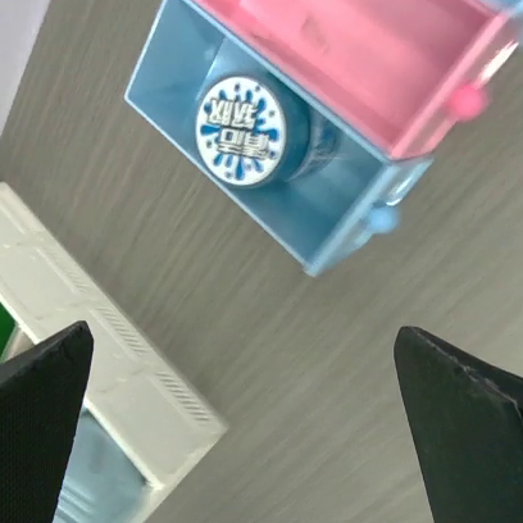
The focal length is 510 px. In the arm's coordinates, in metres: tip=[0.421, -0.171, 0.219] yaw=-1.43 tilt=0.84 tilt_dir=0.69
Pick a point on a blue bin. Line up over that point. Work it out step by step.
Blue bin: at (323, 214)
Spot straight below the gripper: (408, 250)
Offset right in the picture ≈ -0.055 m
Offset up in the picture ≈ 0.021 m
Picture right, in the arm's axes = (cos(yaw), sin(yaw)) = (cos(-1.43), sin(-1.43)) = (0.140, -0.990)
Picture up, in the arm's axes = (-sin(yaw), cos(yaw)) = (0.990, 0.140)
Move = offset right × picture right + offset up × picture up = -0.055 × (0.140, -0.990) + 0.021 × (0.990, 0.140) = (0.013, 0.057) m
Target = tip + move = (0.421, -0.171) + (0.013, 0.057) = (0.434, -0.114) m
Distance to move = √(0.013² + 0.057²) = 0.058 m
Lined up to begin with (within 0.02 m)? 0.058 ≥ 0.02, so no
